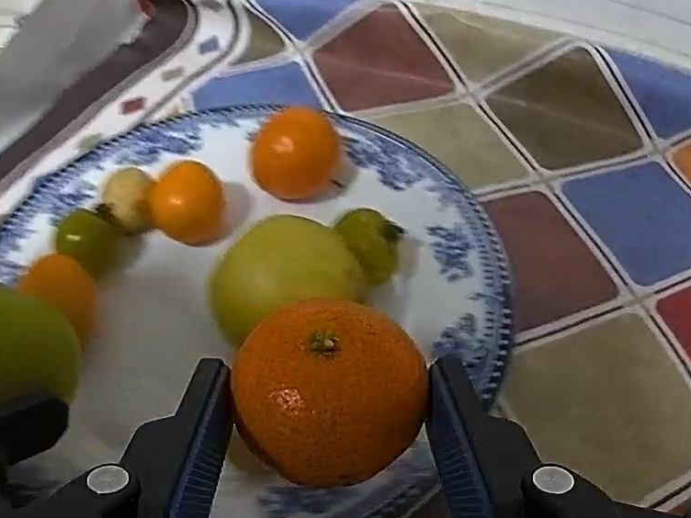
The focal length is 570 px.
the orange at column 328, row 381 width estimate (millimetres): 39
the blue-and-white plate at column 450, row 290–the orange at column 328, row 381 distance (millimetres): 108
